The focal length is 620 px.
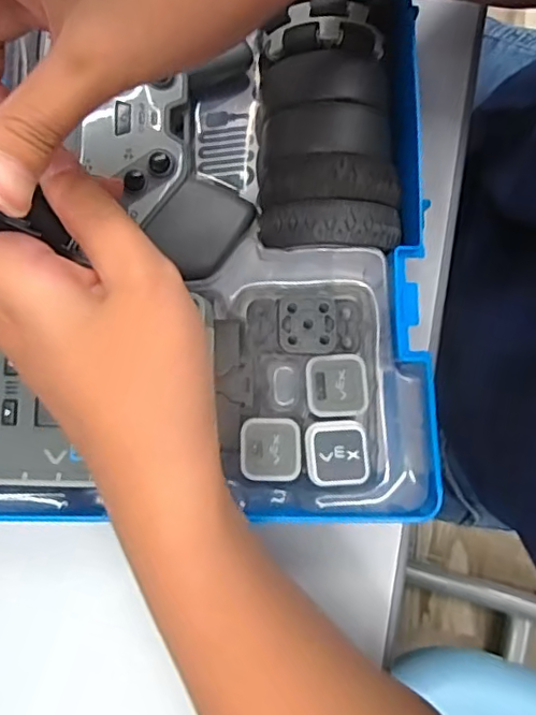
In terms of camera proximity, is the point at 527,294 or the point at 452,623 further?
the point at 452,623

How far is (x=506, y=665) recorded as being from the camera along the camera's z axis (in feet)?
2.003

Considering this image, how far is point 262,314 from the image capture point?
0.906 ft

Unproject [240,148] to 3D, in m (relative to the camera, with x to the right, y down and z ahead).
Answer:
(-0.015, -0.111, 0.313)

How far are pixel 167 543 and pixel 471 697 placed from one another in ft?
1.584

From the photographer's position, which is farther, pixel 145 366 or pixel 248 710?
pixel 248 710

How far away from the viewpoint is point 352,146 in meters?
0.260

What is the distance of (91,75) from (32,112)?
19 mm

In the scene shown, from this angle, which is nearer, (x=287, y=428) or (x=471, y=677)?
(x=287, y=428)

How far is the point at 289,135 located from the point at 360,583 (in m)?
0.212

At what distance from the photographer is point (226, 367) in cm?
27.5

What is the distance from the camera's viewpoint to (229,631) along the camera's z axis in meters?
0.211

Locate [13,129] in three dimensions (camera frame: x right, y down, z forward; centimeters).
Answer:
(-6.8, -6.1, 15.3)

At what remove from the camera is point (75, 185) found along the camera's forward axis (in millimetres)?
196

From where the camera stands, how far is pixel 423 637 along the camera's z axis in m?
0.940

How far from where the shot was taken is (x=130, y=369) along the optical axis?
0.607 ft

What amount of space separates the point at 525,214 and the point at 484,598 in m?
0.752

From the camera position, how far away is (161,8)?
0.453 ft

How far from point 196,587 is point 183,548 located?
0.53 inches

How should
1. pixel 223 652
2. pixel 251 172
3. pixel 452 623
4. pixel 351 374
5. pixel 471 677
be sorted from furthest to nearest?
1. pixel 452 623
2. pixel 471 677
3. pixel 251 172
4. pixel 351 374
5. pixel 223 652

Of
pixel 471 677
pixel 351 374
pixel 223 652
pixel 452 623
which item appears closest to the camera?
pixel 223 652

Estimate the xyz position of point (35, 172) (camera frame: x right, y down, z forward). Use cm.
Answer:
(-6.4, -5.1, 15.8)

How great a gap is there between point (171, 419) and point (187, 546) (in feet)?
0.137
